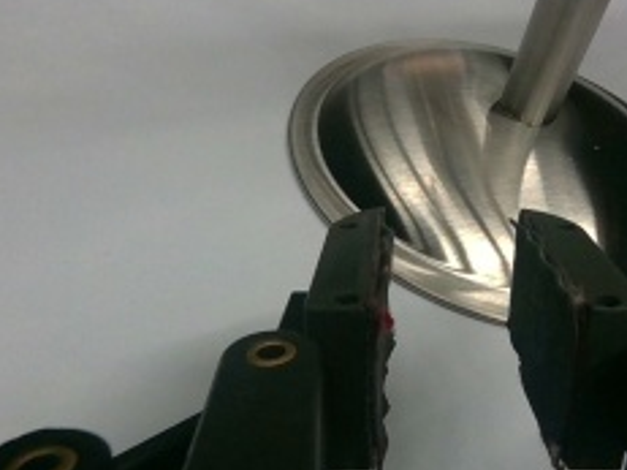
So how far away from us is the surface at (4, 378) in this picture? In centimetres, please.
Close to 12.9 cm.
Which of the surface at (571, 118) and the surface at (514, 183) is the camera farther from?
The surface at (571, 118) is the more distant one.
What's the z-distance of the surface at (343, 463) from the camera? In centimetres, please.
The surface at (343, 463) sits about 7.9 cm away.
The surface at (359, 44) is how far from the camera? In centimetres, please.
It's about 24.2 cm away.
